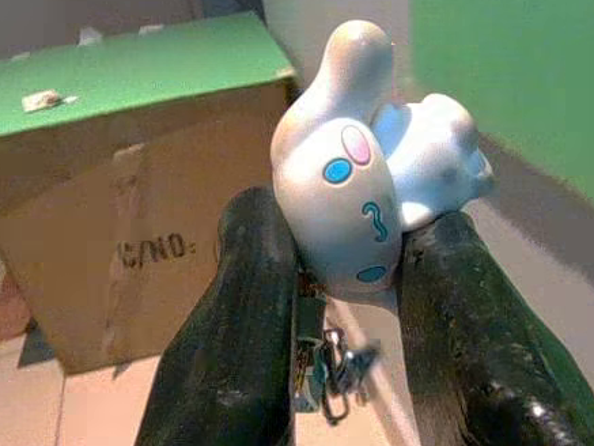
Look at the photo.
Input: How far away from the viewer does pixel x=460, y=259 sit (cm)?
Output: It's roughly 7.8 cm from the lens.
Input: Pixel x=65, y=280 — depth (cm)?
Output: I'd say 90.0 cm.
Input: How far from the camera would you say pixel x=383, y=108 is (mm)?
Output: 88 mm.
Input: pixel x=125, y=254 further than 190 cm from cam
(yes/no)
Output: No
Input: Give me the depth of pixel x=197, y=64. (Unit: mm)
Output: 854 mm or so.
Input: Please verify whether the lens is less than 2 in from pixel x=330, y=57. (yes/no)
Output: No
